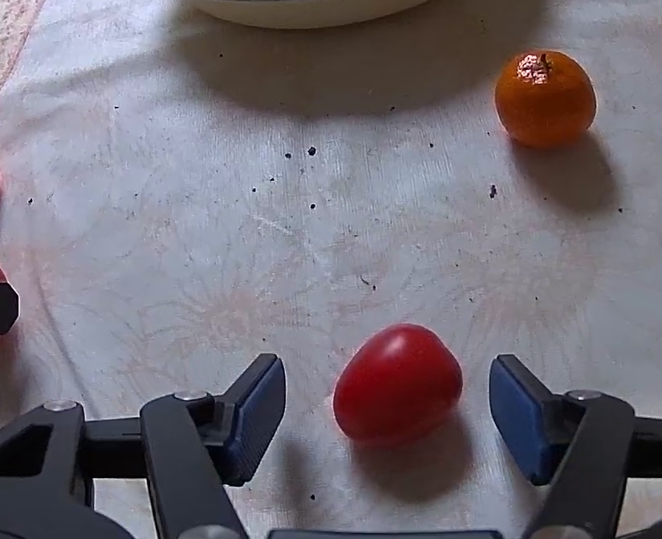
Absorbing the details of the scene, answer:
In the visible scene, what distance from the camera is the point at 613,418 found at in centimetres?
8.6

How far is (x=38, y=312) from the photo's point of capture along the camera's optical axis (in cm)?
20.9

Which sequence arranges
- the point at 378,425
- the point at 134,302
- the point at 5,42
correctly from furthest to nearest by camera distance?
the point at 5,42, the point at 134,302, the point at 378,425

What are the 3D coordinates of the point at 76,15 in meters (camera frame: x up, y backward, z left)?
(0.148, -0.313, 0.155)

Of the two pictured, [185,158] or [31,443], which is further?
[185,158]

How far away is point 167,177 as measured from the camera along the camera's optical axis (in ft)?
0.763

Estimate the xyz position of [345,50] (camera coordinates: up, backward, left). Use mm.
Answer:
(98, -256, -6)

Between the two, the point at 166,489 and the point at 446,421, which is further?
the point at 446,421

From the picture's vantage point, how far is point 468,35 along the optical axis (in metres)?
0.251

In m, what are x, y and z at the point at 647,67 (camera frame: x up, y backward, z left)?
(0.089, -0.228, -0.139)

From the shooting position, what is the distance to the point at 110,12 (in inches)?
12.06

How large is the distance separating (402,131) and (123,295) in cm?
12.2

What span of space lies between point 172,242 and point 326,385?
0.081 metres

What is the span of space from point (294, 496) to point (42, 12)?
326 mm

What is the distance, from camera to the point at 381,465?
164 millimetres

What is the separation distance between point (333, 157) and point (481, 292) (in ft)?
0.256

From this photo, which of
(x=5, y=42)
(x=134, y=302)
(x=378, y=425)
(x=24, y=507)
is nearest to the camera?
(x=24, y=507)

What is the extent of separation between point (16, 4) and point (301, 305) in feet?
1.035

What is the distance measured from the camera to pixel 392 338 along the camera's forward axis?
157 millimetres

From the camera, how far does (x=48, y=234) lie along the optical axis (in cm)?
22.8

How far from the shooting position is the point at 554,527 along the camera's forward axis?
2.38 inches

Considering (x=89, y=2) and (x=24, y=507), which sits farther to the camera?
(x=89, y=2)
